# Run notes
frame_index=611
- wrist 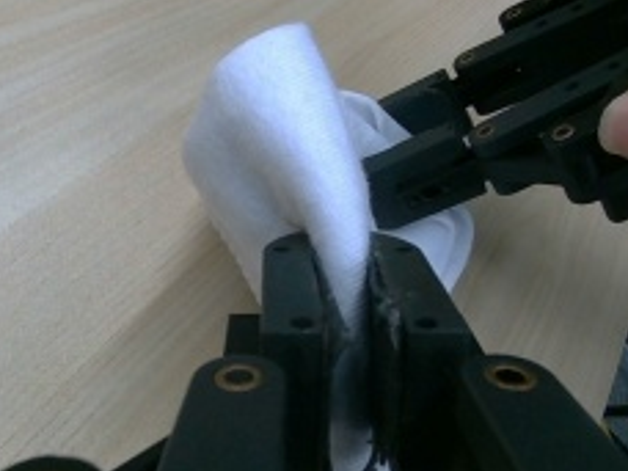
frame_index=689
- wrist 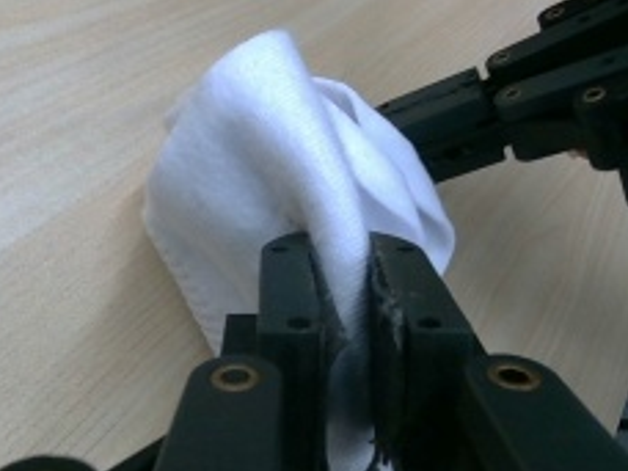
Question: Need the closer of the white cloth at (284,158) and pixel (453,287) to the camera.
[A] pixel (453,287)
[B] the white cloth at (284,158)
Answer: [B] the white cloth at (284,158)

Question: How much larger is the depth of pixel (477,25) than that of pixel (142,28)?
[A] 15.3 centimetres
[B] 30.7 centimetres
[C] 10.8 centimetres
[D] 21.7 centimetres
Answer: [C] 10.8 centimetres

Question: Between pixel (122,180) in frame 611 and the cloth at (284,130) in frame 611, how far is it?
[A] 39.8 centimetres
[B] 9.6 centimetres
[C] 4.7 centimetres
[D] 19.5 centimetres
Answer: [B] 9.6 centimetres

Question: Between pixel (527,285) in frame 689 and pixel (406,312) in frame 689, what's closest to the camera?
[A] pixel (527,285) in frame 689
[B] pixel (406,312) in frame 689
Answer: [B] pixel (406,312) in frame 689

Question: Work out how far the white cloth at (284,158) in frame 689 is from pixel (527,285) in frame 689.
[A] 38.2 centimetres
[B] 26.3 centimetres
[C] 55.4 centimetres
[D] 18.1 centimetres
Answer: [D] 18.1 centimetres

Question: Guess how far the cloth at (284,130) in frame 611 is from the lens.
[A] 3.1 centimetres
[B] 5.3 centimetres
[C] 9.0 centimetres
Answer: [C] 9.0 centimetres

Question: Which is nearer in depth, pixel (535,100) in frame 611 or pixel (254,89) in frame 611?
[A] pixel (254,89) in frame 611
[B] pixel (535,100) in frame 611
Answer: [A] pixel (254,89) in frame 611

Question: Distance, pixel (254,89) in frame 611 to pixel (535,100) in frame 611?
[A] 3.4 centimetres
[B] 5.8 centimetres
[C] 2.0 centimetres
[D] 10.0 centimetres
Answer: [D] 10.0 centimetres

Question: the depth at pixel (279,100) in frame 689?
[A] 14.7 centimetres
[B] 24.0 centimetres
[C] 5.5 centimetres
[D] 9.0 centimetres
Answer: [D] 9.0 centimetres

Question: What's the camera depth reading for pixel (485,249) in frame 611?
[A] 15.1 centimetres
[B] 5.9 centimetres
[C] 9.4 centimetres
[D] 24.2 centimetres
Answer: [D] 24.2 centimetres

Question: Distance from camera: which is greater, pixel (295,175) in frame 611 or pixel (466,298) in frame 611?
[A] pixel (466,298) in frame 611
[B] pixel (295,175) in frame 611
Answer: [A] pixel (466,298) in frame 611

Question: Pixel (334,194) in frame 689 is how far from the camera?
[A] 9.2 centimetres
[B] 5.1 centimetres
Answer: [A] 9.2 centimetres

